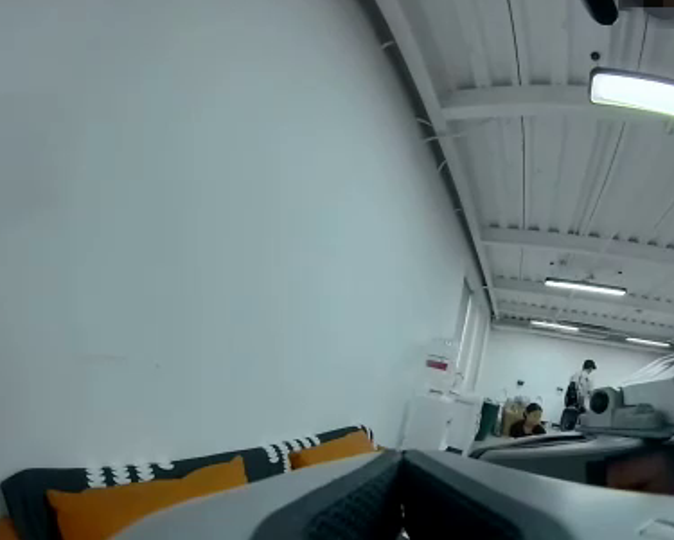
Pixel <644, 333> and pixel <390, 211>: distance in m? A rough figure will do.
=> 4.4 m
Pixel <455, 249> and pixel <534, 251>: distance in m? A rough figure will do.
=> 1.1 m
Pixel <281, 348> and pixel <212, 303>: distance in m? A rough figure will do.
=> 0.3 m
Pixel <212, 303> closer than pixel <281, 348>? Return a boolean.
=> true
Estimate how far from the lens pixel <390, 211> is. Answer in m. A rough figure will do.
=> 1.7 m
